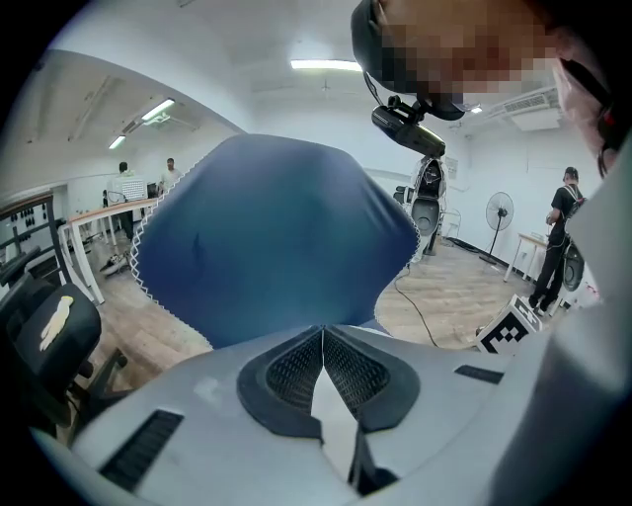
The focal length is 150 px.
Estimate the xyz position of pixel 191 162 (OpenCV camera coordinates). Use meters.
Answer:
(-3.295, -2.333, 2.785)

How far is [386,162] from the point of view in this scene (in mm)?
2886

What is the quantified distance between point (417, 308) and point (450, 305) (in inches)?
14.71

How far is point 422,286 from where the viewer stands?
4.172 feet

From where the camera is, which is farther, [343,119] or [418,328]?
[343,119]

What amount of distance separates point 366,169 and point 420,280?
2.692 m

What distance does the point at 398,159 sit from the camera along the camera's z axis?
2.826m

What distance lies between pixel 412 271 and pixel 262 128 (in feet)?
12.943

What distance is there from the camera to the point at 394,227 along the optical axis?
0.965ft

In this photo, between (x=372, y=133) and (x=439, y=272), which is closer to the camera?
(x=439, y=272)

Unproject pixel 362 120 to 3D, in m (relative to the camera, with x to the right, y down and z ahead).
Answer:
(0.947, -2.869, 2.516)

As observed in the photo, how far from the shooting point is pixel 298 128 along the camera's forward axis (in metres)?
2.668

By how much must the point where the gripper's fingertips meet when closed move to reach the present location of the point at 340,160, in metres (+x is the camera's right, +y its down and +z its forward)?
(0.032, -0.229, 0.145)

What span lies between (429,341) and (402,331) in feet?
0.595

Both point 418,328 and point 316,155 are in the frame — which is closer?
point 316,155

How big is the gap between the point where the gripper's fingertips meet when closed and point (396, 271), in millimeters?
272

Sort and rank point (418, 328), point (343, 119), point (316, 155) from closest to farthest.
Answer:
point (316, 155), point (418, 328), point (343, 119)

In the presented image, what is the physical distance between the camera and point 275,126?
2626 mm

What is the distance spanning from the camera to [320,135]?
107.40 inches

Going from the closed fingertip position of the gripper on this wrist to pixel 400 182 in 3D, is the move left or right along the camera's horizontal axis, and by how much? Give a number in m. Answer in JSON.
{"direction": "right", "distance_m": 1.910}

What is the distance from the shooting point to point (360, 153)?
285.1cm

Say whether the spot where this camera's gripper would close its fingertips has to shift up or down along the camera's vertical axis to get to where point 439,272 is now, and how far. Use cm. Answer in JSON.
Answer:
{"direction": "down", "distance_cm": 18.9}

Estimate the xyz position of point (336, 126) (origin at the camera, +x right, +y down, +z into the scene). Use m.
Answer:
(0.370, -2.721, 2.616)

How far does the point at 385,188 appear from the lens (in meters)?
3.175

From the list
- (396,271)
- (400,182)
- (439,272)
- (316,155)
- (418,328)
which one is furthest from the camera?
(400,182)

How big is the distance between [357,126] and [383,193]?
3.543 m

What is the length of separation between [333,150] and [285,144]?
9.4cm
